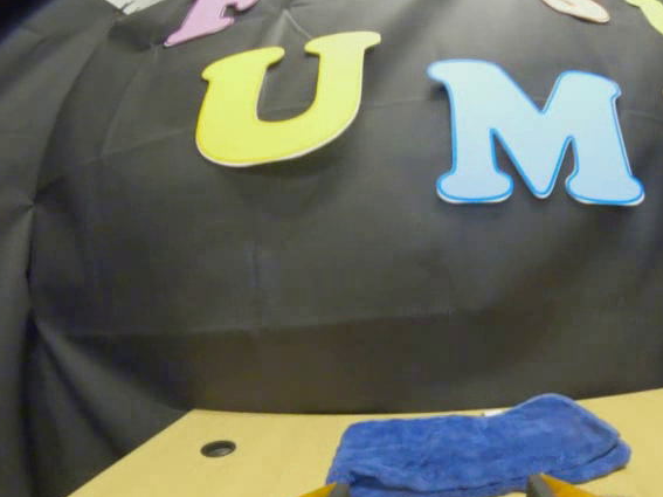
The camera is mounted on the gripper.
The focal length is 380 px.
The real-world distance between the surface at (156, 306) and the surface at (319, 433) is approximately 386 mm.
The surface at (156, 306) appears at a camera distance of 633 mm.
In camera coordinates, the surface at (579, 375) has a depth of 493 mm.
